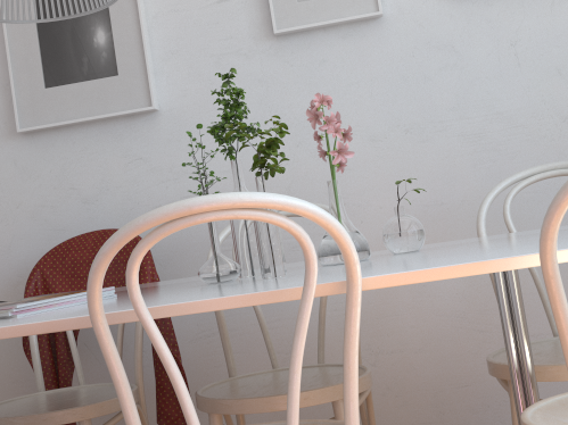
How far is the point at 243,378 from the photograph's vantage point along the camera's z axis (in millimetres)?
2465

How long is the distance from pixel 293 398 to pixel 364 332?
4.81ft

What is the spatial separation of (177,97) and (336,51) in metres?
0.48

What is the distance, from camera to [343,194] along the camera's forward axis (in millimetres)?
2899

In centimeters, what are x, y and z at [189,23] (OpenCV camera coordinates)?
(-28, -56, 295)

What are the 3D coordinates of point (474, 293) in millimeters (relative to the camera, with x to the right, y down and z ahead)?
(523, 223, 2860)

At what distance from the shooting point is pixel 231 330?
116 inches

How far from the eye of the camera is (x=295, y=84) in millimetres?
2912

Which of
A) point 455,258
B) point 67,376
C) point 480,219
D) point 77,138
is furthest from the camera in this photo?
point 77,138

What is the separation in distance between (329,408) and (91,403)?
2.63 ft

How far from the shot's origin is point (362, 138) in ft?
9.49

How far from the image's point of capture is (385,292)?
2.89 m

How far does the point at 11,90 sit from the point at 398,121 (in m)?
1.14

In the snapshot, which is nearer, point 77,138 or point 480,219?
point 480,219

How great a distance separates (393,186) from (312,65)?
0.42m

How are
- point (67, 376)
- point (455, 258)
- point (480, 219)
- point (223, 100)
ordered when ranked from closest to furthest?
point (455, 258) → point (223, 100) → point (480, 219) → point (67, 376)

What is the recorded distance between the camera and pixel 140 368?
259cm

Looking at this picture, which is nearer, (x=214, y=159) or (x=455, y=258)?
(x=455, y=258)

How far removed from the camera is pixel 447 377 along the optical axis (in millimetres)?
2870

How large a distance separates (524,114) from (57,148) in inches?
53.3

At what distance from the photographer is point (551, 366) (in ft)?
6.73

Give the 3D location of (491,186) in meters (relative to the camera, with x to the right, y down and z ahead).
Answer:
(0.57, -0.07, 2.85)
